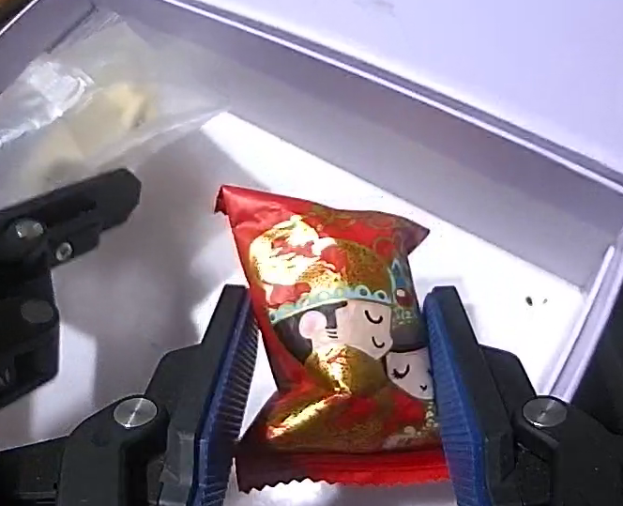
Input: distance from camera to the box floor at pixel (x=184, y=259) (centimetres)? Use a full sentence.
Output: In this image, the depth of the box floor at pixel (x=184, y=259) is roughly 19.1 cm.
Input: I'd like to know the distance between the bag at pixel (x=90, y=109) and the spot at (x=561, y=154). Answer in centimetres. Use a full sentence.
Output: The vector from the bag at pixel (x=90, y=109) to the spot at (x=561, y=154) has a length of 12.3 cm.
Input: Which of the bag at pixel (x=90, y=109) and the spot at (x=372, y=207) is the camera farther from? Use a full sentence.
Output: Of the bag at pixel (x=90, y=109) and the spot at (x=372, y=207), the one farther from the camera is the spot at (x=372, y=207).
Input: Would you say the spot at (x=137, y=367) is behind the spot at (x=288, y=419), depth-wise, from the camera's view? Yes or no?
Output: Yes.
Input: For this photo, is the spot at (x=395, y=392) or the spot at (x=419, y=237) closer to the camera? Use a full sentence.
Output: In the comparison between the spot at (x=395, y=392) and the spot at (x=419, y=237), the closer to the camera is the spot at (x=395, y=392).
